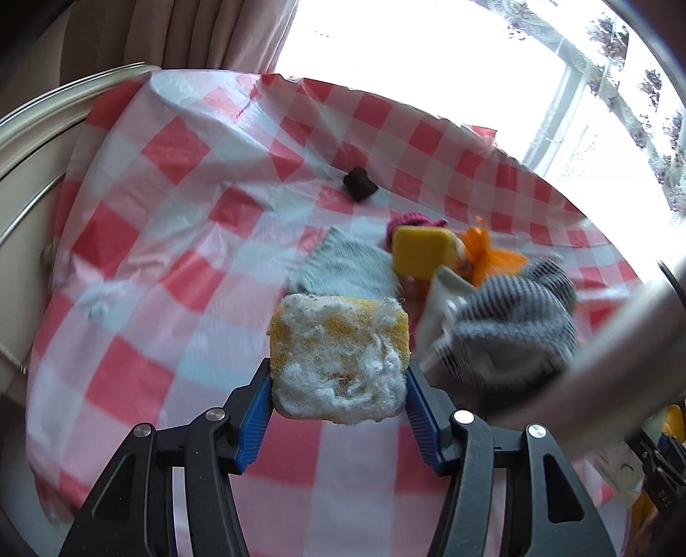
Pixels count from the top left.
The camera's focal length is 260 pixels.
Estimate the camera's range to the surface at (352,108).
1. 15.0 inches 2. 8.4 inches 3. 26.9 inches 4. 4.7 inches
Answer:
1.
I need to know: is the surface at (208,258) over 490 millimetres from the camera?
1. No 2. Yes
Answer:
1.
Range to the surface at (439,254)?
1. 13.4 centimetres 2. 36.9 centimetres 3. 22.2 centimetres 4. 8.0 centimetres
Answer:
3.
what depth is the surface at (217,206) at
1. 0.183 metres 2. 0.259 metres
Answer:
2.
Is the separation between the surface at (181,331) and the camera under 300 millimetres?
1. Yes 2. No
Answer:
1.
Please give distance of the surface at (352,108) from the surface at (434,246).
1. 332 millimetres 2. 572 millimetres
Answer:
1.
